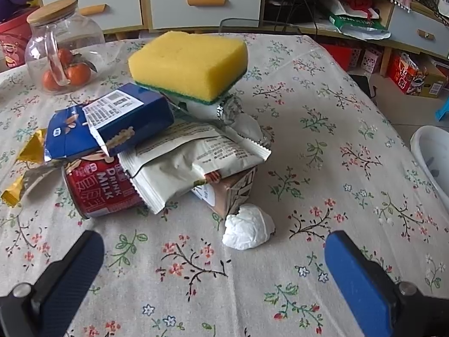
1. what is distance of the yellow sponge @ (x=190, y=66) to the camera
Roughly 18cm
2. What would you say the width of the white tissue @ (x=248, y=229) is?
Roughly 3cm
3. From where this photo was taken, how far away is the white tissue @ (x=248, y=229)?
Roughly 20cm
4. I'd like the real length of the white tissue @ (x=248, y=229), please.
Roughly 4cm
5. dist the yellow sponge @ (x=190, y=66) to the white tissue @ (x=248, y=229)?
Roughly 13cm
